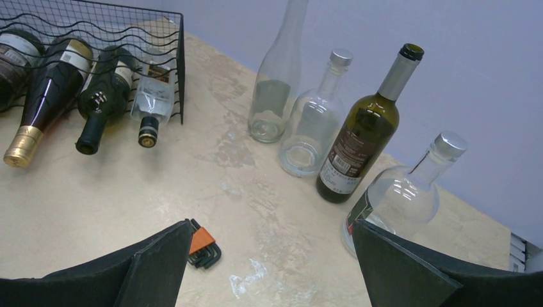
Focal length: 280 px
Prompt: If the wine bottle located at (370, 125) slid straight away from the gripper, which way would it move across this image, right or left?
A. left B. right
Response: B.

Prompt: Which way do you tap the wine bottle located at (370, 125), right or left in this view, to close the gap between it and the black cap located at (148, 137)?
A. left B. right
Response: A.

